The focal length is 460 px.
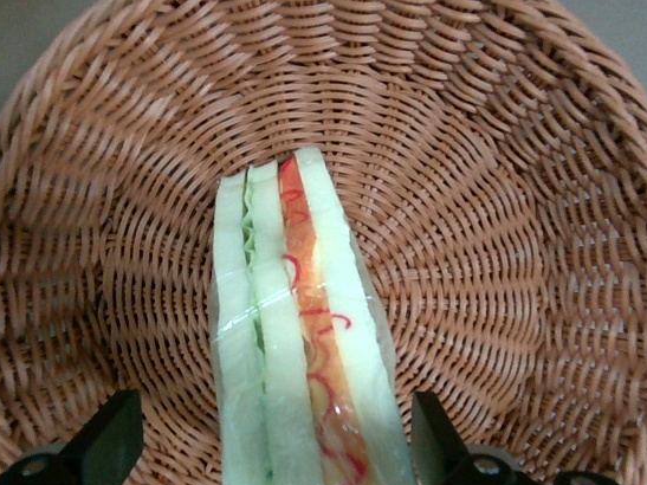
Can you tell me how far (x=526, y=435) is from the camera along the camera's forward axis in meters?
0.22

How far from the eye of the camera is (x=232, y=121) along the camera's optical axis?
0.21 metres

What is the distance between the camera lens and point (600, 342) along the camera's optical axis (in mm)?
205

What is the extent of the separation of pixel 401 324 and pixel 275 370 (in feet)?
0.34

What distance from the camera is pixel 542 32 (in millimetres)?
178

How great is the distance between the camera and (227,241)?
17.4cm

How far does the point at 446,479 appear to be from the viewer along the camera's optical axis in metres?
0.10

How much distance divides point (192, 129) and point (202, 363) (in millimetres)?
111

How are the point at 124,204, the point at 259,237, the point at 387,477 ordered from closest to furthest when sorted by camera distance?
1. the point at 387,477
2. the point at 259,237
3. the point at 124,204

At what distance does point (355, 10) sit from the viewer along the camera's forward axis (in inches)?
7.60

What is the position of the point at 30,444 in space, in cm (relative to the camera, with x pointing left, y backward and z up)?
(11.9, -18.1, -8.2)

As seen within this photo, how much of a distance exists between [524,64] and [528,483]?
0.520 ft

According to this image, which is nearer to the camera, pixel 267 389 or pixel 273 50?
pixel 267 389

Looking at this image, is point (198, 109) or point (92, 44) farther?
point (198, 109)

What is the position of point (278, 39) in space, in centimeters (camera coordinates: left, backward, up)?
(2.0, -20.2, 8.9)

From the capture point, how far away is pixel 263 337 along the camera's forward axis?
0.466 ft

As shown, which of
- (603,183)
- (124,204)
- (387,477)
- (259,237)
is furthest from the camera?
(124,204)

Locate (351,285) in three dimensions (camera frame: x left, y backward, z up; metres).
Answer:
(-0.009, -0.152, -0.014)

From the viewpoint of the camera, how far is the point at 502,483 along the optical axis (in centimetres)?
9.8

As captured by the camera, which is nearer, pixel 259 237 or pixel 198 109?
pixel 259 237

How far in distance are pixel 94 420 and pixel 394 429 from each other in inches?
3.27

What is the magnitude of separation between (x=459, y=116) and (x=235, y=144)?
0.11 m

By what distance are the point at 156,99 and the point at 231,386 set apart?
0.13 metres
